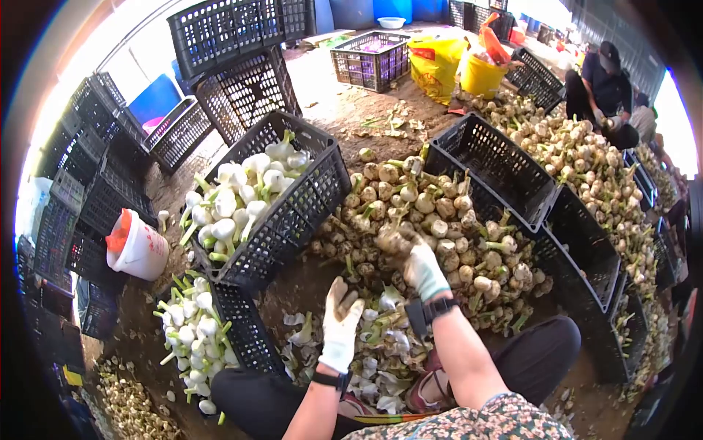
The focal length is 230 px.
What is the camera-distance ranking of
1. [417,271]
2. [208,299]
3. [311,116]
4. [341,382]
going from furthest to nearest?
1. [311,116]
2. [208,299]
3. [417,271]
4. [341,382]

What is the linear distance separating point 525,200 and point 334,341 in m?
0.890

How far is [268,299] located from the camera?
71.8cm

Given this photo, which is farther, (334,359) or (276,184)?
(276,184)

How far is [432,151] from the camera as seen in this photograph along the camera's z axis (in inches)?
26.41

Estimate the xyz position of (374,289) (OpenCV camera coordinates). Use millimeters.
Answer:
(42, 185, 687)

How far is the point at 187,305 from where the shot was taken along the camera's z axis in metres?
0.473

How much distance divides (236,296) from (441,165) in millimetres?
807

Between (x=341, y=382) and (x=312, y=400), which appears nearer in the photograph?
(x=312, y=400)

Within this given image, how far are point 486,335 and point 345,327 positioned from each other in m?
0.532

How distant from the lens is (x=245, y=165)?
54.3 centimetres

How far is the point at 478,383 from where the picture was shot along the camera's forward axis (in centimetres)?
25.5

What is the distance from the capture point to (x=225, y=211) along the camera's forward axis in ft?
1.550

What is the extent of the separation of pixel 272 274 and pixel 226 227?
23.2 centimetres

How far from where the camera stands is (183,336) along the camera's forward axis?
1.372 ft

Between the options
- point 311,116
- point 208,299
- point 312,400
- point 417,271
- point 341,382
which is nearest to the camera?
point 312,400

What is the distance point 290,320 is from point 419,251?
0.508 metres

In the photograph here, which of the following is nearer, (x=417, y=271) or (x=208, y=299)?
(x=417, y=271)

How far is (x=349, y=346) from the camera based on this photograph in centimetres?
35.1

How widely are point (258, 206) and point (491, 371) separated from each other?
22.34 inches

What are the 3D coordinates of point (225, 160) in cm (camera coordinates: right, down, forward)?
(-39.5, -20.5, 55.3)

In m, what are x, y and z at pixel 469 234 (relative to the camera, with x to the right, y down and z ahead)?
(0.318, 0.012, 0.605)

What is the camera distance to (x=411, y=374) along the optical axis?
0.562 meters
